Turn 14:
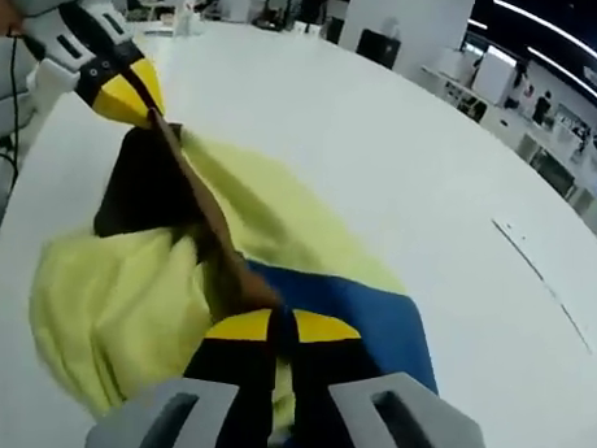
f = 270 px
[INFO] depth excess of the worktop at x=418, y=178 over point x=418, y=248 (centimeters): 10.3
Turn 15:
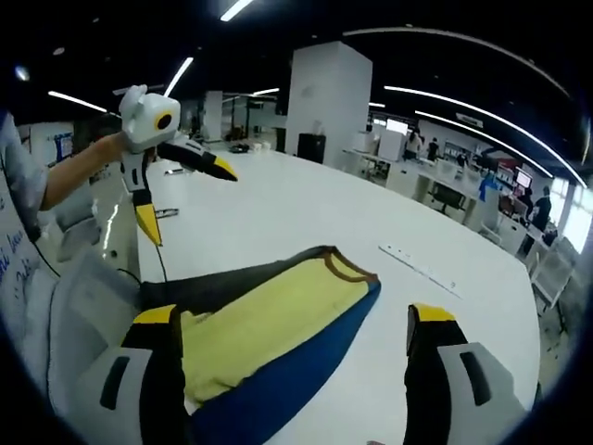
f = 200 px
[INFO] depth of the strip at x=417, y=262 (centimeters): 46.5
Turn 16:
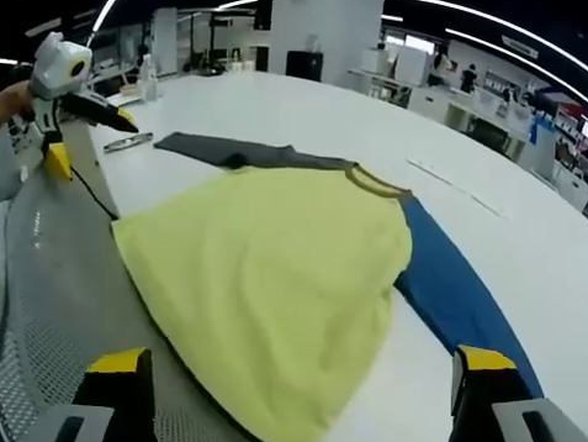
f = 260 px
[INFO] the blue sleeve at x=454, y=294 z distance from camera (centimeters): 27.4
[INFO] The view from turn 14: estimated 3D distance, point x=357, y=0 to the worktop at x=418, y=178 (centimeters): 317.9
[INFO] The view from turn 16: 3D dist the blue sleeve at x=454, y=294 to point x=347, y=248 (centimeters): 15.4
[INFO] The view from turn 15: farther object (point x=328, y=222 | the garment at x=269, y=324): point x=328, y=222
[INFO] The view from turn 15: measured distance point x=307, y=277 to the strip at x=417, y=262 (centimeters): 32.8
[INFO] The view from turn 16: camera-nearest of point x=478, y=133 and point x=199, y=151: point x=199, y=151
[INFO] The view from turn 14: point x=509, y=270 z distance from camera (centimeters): 26.2
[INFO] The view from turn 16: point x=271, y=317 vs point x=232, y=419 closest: point x=232, y=419
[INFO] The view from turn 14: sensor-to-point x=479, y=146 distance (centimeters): 58.6
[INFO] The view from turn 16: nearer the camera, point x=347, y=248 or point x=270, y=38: point x=347, y=248
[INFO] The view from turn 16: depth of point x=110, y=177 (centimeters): 44.2
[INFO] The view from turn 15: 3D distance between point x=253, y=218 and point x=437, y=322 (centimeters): 57.1
